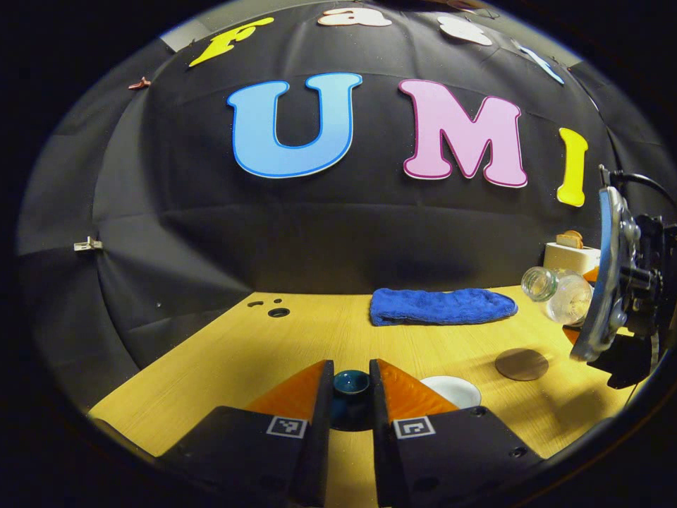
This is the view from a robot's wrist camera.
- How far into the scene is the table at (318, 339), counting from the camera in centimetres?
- By my estimate, the table at (318, 339) is 37.9 centimeters from the camera.
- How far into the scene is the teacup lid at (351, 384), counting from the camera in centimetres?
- By my estimate, the teacup lid at (351, 384) is 11.3 centimeters from the camera.
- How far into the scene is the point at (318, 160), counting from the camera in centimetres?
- By my estimate, the point at (318, 160) is 41.9 centimeters from the camera.
